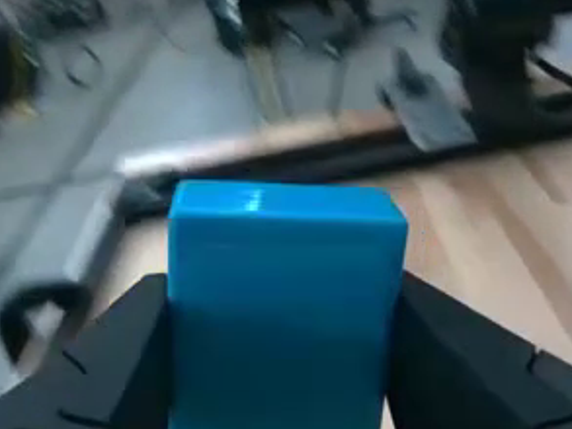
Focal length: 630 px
* **sensor-to-pixel (24, 426) distance (inches):** 2
* **measured distance pixel (262, 424) to pixel (24, 426) (inches):** 2
* **pixel (200, 340) range from camera (inches):** 4
* **measured depth of pixel (51, 207) (inches):** 108
* **pixel (200, 301) camera distance (inches):** 4
* **farther object (pixel (262, 424) | pixel (522, 158)):** pixel (522, 158)
* **depth at pixel (198, 71) (inches):** 157
